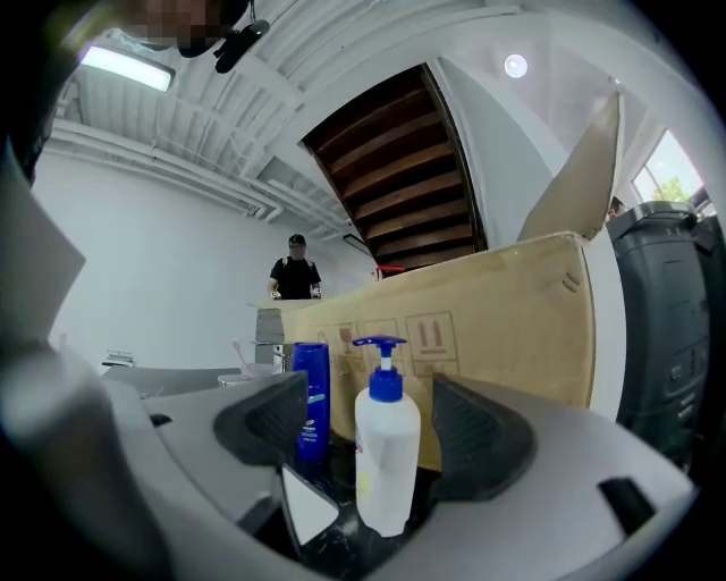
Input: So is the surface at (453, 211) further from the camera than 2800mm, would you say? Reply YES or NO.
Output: NO
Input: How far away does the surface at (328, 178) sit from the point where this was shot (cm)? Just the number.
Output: 162.7
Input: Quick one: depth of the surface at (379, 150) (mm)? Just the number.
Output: 1323
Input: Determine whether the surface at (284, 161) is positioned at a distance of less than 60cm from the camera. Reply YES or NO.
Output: NO
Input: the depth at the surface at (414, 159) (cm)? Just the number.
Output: 131.9
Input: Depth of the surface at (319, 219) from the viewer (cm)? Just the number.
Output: 266.4
